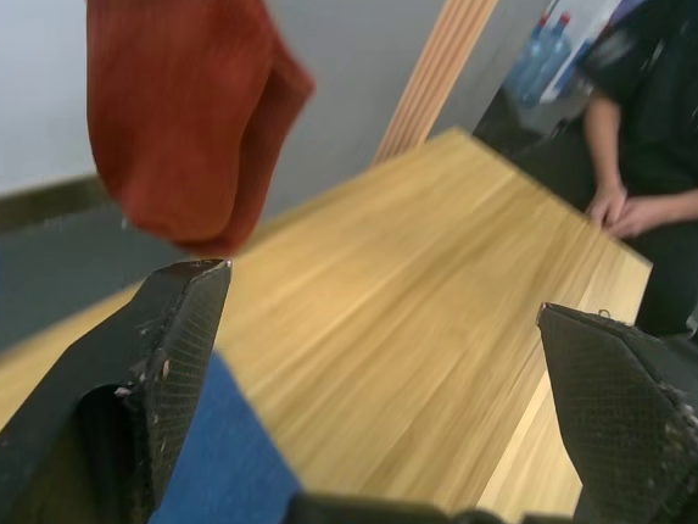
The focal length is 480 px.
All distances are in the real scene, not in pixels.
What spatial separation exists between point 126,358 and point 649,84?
116.9 cm

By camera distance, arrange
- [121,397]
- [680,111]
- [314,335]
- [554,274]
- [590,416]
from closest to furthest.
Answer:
[121,397] → [590,416] → [314,335] → [554,274] → [680,111]

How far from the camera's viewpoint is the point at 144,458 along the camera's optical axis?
65 mm

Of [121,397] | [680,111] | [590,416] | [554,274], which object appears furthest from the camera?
[680,111]

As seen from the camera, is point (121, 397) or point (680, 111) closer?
point (121, 397)

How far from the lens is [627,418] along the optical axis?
7.4cm

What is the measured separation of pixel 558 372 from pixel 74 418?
8.7 cm

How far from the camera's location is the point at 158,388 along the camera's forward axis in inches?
2.57

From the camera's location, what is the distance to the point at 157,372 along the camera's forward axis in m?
0.064

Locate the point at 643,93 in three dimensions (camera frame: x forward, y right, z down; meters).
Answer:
(0.975, 0.606, -0.347)

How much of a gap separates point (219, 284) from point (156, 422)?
0.118ft

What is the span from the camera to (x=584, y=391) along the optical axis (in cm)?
8.7

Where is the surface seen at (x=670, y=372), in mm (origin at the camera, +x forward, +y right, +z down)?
(70, 48, 17)

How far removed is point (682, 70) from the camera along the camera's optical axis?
0.940 metres

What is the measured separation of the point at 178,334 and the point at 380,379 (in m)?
0.300

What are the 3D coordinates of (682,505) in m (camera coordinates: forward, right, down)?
(0.062, 0.045, 0.032)

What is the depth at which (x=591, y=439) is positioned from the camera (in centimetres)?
8.3

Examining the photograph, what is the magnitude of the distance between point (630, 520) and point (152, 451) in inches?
2.79

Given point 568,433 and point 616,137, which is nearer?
point 568,433

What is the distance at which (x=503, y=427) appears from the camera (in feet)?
1.155

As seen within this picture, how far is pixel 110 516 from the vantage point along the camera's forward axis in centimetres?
6.7

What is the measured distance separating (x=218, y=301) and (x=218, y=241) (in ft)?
0.783

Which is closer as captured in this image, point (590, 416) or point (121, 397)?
point (121, 397)
